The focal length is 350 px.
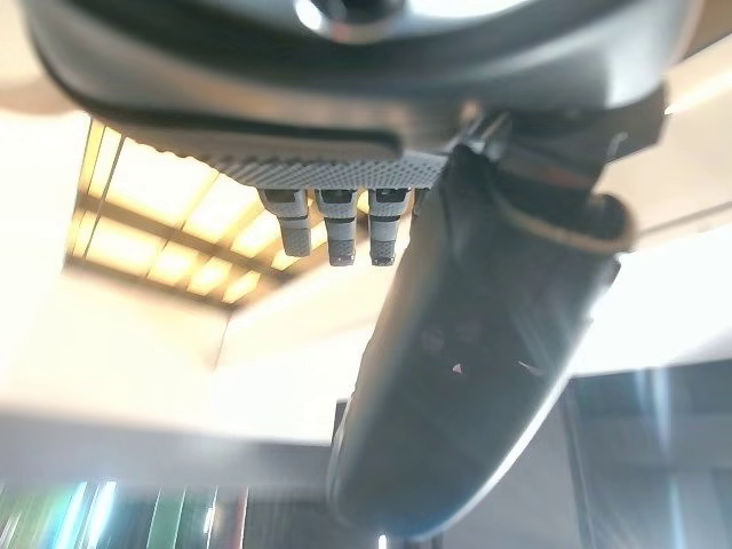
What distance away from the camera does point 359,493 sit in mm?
76

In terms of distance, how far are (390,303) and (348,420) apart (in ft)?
0.096

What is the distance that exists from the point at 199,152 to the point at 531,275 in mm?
59

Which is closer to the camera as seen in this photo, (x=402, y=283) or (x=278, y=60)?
(x=278, y=60)

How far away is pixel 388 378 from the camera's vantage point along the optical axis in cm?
6.7

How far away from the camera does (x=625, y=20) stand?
0.039m

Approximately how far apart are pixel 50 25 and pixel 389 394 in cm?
7.0

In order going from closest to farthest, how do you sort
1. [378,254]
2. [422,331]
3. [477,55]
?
[477,55] < [422,331] < [378,254]

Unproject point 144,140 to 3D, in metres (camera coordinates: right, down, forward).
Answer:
(-0.039, -0.025, 0.058)

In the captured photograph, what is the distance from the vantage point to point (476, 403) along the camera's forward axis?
0.062 metres

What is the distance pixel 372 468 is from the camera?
7.3cm

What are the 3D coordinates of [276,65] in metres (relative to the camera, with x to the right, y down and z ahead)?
(-0.013, -0.028, 0.043)

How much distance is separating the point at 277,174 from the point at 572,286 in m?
0.062

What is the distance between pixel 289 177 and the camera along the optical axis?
7.8 cm

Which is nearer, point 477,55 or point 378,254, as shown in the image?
point 477,55

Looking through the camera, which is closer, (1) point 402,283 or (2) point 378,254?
(1) point 402,283

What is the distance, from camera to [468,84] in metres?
0.044

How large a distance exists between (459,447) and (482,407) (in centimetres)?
1.0

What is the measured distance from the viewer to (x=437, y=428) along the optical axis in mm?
66

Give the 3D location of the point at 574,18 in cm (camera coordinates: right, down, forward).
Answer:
(2.2, -3.1, 3.9)

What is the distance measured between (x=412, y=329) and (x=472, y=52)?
0.042 metres

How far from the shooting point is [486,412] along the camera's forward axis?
0.062 metres

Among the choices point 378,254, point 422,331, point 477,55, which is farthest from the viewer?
point 378,254
